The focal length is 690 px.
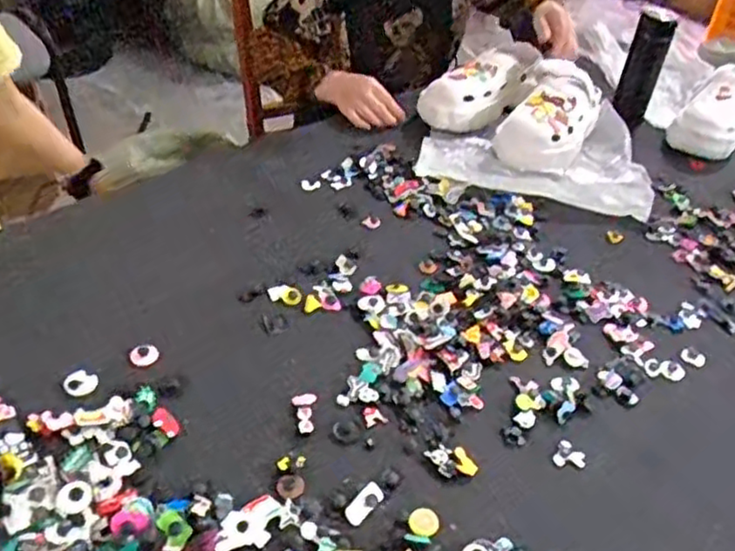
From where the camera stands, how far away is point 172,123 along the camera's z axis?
8.236 ft

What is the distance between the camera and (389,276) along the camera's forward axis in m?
0.854

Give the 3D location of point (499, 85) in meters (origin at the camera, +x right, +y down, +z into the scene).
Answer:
(0.209, -0.302, 1.085)

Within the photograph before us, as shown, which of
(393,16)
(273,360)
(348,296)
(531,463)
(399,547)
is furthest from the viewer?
(393,16)

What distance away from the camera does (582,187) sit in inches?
38.80

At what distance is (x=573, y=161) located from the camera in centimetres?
106.3

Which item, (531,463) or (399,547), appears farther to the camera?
(531,463)

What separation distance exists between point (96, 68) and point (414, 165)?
1.786 meters

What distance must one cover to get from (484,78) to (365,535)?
744 millimetres

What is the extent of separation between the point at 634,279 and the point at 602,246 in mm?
68

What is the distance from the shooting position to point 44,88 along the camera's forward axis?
6.349 ft

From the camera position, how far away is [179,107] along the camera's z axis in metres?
2.515

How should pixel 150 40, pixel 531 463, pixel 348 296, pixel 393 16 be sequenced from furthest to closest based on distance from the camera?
pixel 150 40 > pixel 393 16 > pixel 348 296 > pixel 531 463

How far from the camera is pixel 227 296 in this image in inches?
31.25

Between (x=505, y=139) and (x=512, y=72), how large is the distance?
141 mm

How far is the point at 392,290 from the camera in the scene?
32.42 inches

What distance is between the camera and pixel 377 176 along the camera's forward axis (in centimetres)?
100.1

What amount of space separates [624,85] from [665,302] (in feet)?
1.619

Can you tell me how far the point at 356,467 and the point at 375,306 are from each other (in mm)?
211

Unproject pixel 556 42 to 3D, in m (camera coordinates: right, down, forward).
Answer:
(0.303, -0.374, 1.094)

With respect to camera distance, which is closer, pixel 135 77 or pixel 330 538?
pixel 330 538

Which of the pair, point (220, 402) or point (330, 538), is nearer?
point (330, 538)

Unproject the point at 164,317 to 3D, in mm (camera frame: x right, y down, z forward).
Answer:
(-220, 46, 762)
